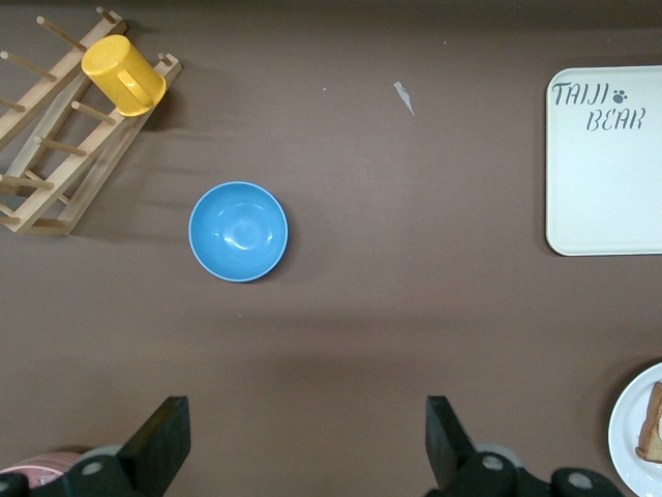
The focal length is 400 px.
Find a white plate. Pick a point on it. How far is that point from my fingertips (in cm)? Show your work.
Where the fingertips would meet: pixel (309, 404), depth ≈ 16.4 cm
White plate: pixel (603, 109), depth ≈ 56.2 cm
Ahead = object depth − fingertip depth = 56.2 − 16.4 = 39.8 cm
Right of the fingertips ≈ 39.1 cm
Down from the fingertips ≈ -26.6 cm
Total distance = √(ahead² + right² + down²) = √(39.8² + 39.1² + (-26.6)²) = 61.8 cm
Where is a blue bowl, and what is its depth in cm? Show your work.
Position in the image: (238, 225)
Edges: (238, 181), (238, 281)
Size in the image = 281 − 181 = 100 px
Physical size ≈ 13.6 cm
Distance from the camera = focal length × physical size ÷ size in the image = 400 × 13.6 ÷ 100 = 54.4 cm
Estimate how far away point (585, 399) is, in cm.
58.1
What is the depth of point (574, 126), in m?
0.564
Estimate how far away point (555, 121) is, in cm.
56.4
